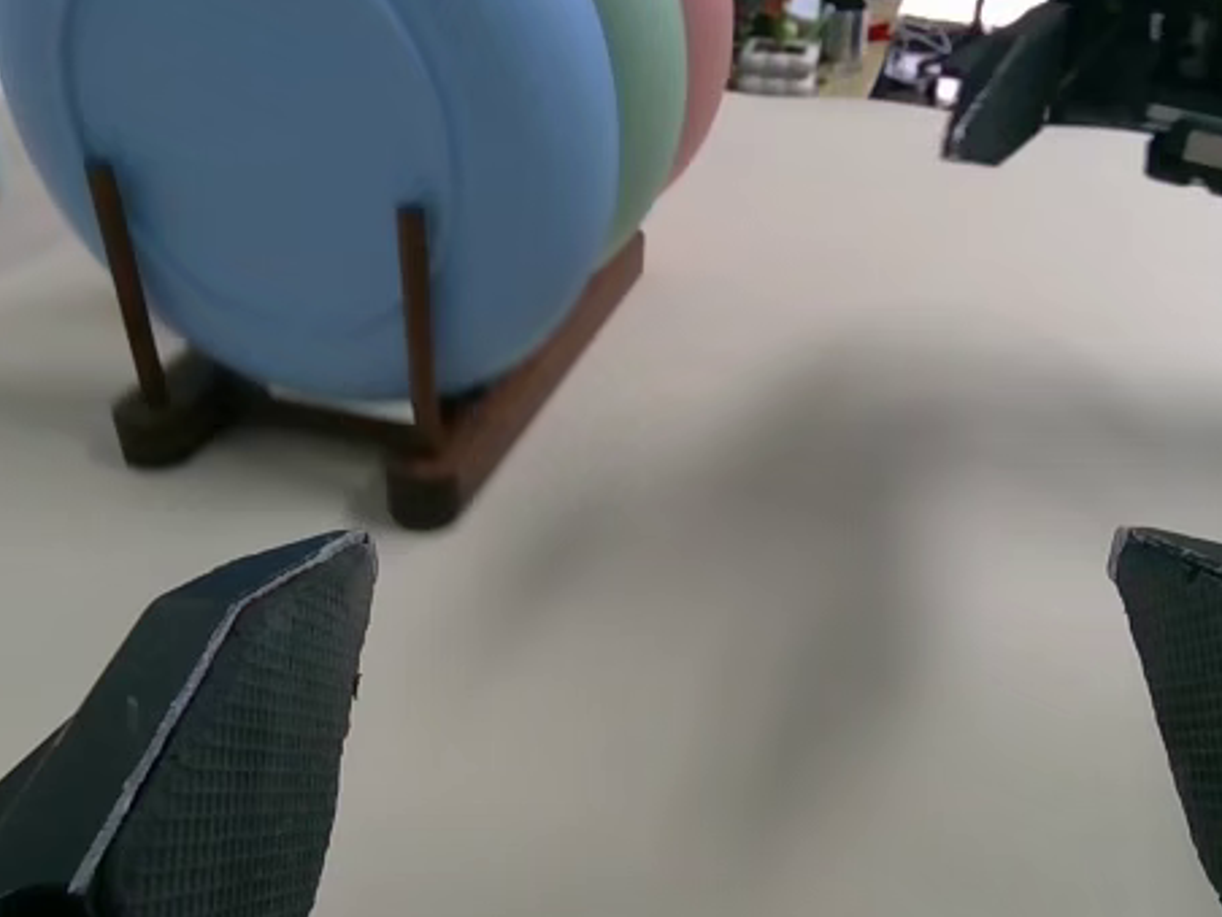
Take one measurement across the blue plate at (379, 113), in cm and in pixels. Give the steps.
True size ≈ 20.4 cm
Opposite edges: (12, 113), (682, 113)
Size in pixels = 682 - 12 = 670 px
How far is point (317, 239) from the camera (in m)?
0.301
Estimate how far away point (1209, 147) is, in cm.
25.4
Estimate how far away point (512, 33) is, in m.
0.258
